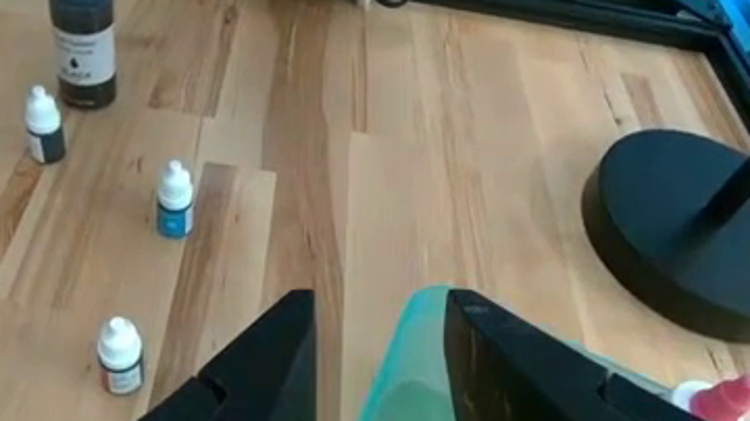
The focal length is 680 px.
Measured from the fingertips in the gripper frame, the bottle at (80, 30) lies 149 millimeters left, 12 millimeters up and 297 millimeters forward.
